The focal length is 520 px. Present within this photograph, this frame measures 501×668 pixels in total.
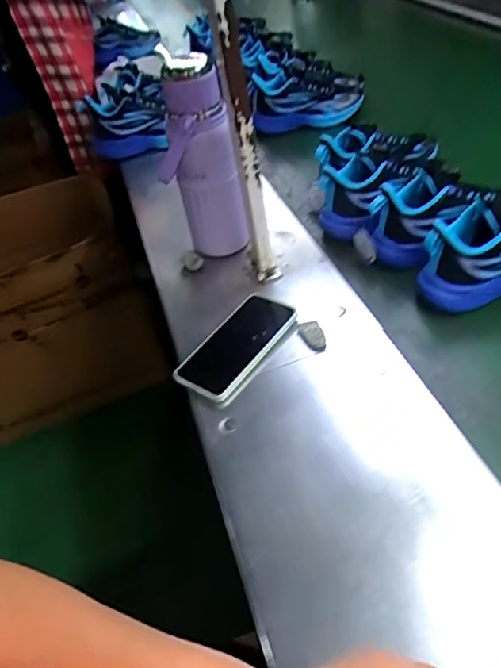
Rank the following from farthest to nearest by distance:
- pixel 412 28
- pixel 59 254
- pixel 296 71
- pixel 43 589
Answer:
pixel 412 28
pixel 59 254
pixel 296 71
pixel 43 589

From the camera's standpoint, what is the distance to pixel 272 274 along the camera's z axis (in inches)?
28.62

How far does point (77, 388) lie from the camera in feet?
4.946

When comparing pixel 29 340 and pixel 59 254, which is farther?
pixel 29 340

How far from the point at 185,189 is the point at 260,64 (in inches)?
22.91

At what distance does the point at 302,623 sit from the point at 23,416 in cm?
129.8

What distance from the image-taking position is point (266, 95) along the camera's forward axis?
3.462ft

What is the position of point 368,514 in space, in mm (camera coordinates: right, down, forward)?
(105, 161, 467)

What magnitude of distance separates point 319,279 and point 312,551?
355mm

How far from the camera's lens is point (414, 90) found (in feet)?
3.875

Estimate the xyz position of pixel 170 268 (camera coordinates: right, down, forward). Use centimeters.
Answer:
(-11.9, -9.7, 77.4)

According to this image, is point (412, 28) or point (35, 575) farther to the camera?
point (412, 28)

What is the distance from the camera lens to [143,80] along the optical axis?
1.103 m

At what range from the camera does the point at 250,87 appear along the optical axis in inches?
42.25

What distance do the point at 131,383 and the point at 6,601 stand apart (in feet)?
4.264

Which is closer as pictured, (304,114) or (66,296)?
(304,114)

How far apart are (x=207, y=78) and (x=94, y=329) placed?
891 millimetres

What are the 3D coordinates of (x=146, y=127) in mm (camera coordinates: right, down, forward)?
(-212, -420, 1067)

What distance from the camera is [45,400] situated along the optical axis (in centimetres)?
150.4

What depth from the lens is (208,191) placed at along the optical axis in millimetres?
723

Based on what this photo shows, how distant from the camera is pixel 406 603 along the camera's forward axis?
0.416 metres

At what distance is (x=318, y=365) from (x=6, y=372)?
3.585ft

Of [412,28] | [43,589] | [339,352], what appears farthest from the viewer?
[412,28]
